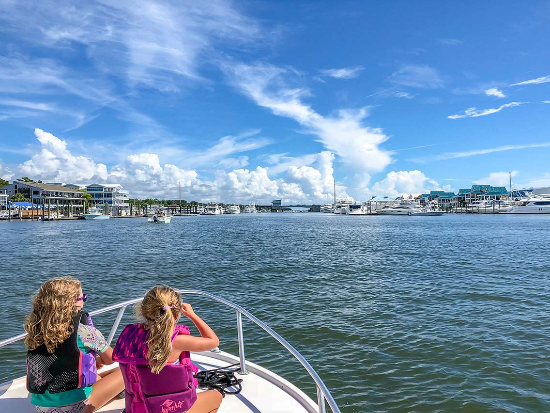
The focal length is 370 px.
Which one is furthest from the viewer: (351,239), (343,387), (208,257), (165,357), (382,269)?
(351,239)

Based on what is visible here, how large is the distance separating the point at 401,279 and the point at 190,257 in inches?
692

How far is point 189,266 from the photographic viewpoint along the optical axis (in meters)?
25.6

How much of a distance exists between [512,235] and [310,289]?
139 feet

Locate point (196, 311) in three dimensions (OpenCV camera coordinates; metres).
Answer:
(-2.90, 3.91, 13.89)

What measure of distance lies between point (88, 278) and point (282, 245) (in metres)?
21.1

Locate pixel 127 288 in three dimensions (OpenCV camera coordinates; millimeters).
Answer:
(-7227, 4013, 18509)

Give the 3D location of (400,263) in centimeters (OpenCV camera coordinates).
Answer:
(868, 394, 2537)

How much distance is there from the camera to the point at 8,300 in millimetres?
16123

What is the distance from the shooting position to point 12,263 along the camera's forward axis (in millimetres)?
27434

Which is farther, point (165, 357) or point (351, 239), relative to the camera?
point (351, 239)

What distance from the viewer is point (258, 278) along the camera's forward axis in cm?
2048

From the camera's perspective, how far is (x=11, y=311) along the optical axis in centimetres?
1445

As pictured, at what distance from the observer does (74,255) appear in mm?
32089

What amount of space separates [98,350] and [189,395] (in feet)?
3.51

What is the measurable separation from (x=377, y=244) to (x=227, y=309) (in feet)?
91.9

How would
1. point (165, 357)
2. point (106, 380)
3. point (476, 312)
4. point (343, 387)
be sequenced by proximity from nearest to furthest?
point (165, 357) → point (106, 380) → point (343, 387) → point (476, 312)

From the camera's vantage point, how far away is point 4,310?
14582 mm

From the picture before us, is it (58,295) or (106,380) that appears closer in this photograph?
(58,295)

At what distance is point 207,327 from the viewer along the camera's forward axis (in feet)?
13.0

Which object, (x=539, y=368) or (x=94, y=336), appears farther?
(x=539, y=368)

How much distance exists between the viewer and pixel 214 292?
1762cm

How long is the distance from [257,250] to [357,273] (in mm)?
14252
